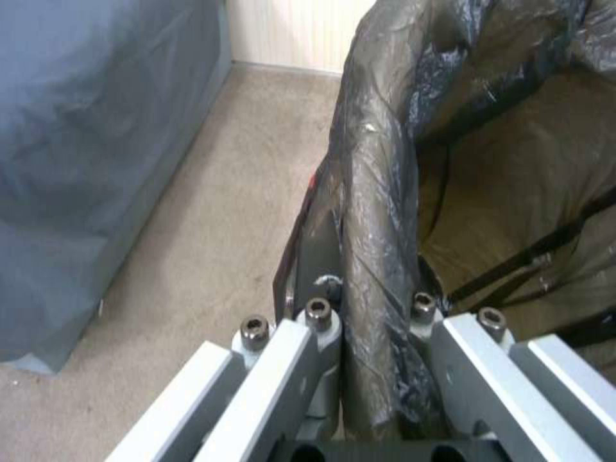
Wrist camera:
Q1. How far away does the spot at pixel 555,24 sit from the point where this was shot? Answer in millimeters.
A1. 148 mm

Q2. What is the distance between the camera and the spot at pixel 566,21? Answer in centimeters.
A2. 14.8 cm

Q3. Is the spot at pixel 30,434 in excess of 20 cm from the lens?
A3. yep

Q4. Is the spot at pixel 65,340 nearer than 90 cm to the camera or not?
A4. yep

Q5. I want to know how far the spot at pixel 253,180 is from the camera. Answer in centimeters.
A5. 72.3 cm

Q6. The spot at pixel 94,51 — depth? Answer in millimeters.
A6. 432 mm

